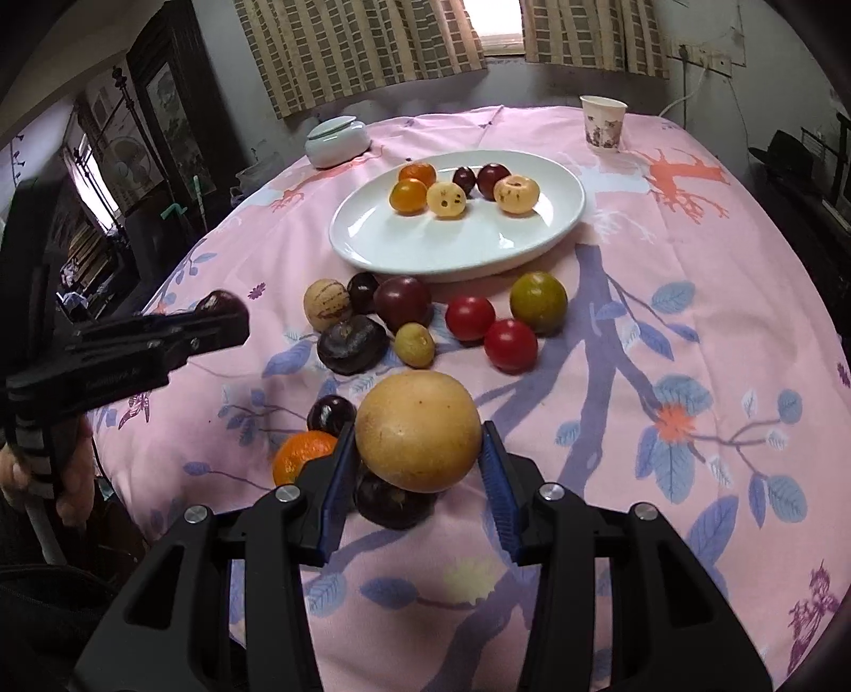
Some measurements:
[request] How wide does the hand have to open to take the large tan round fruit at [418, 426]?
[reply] 4.2 cm
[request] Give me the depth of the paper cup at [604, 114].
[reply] 32.0 cm
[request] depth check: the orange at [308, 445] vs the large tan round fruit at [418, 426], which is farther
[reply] the orange
